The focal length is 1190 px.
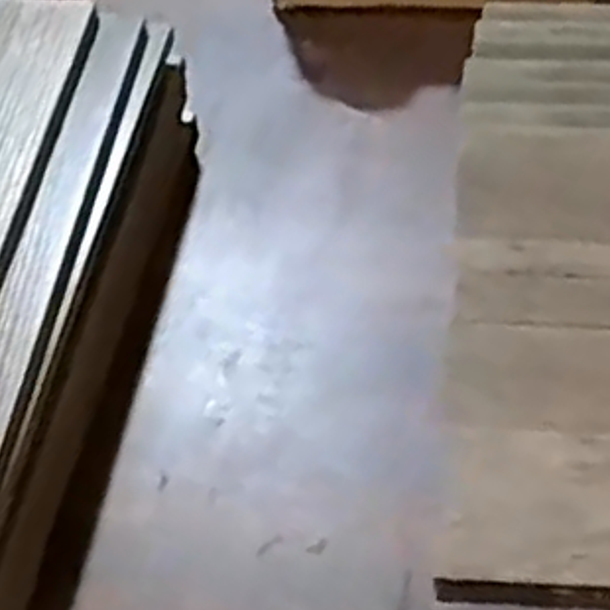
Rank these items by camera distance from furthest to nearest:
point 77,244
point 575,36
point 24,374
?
point 575,36, point 77,244, point 24,374

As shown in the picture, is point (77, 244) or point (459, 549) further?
point (77, 244)

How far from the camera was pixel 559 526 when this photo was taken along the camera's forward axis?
1.949 ft

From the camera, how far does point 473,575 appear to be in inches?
23.51

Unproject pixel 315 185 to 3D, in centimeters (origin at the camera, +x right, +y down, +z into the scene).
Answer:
(0.8, -8.1, 82.1)

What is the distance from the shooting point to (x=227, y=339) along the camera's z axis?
2.357 ft

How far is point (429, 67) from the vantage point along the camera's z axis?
0.88 metres

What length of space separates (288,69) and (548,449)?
0.40 metres

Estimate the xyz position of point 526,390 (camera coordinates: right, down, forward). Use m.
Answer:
(0.116, 0.045, 0.615)

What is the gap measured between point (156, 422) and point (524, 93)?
0.29 meters

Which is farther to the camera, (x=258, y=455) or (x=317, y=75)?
(x=317, y=75)

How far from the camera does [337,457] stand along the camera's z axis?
2.165 ft

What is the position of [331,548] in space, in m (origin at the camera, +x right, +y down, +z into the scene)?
(0.014, 0.129, 0.625)

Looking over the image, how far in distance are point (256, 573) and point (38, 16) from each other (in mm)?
358

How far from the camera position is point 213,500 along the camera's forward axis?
65.1 cm

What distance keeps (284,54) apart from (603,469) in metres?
0.43

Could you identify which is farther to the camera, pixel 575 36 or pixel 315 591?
pixel 575 36

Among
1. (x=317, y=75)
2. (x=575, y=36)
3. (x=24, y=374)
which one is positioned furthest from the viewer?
(x=317, y=75)

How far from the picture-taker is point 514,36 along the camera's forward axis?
73.7 cm

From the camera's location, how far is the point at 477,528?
1.951 ft

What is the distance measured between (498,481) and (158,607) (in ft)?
0.61

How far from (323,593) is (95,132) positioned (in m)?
0.30

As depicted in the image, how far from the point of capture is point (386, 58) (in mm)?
891
